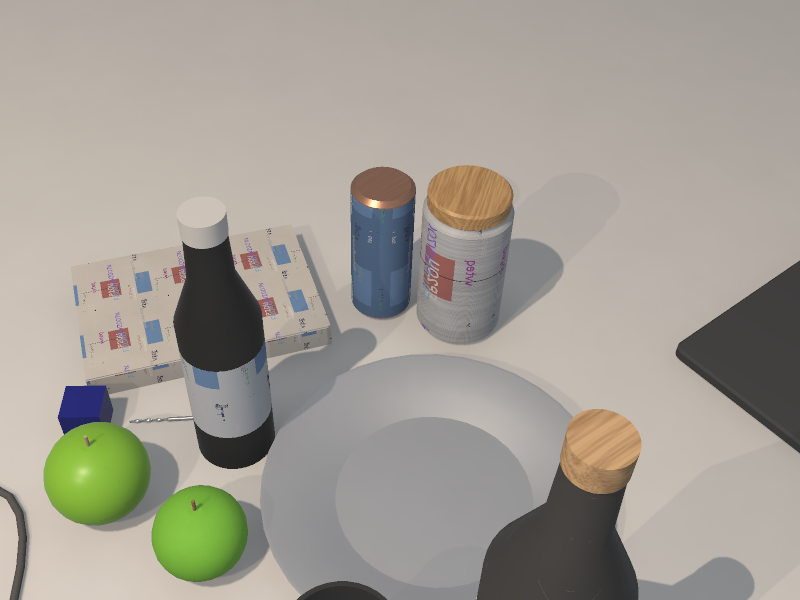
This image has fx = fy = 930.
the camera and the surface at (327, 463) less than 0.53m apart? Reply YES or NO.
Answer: NO.
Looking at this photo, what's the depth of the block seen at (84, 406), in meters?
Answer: About 0.714m.
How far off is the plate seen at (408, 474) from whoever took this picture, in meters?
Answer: About 0.711m.
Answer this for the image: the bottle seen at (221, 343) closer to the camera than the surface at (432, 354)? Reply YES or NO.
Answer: YES.
